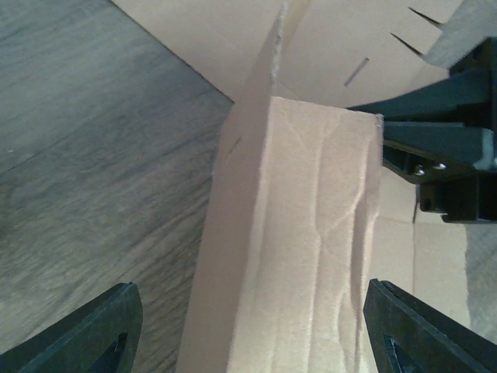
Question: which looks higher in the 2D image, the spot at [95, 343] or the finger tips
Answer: the finger tips

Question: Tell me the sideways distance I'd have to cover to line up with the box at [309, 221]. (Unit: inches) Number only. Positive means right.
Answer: 1.1

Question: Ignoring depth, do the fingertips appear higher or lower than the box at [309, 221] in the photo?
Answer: lower

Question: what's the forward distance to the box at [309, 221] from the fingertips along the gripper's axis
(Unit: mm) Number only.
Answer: 56

